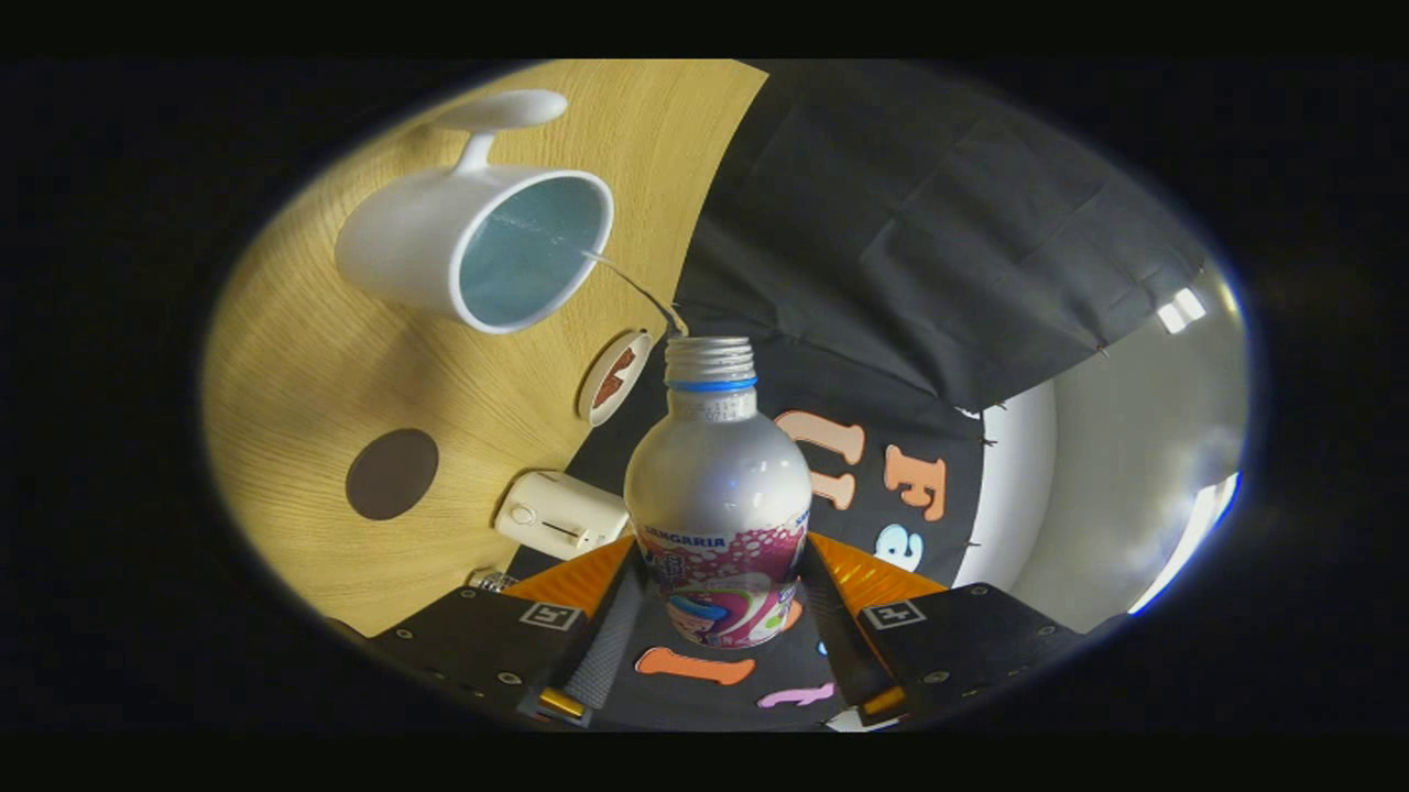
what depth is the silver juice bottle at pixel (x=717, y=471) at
4.0 inches.
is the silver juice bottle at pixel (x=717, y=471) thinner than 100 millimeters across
Yes.
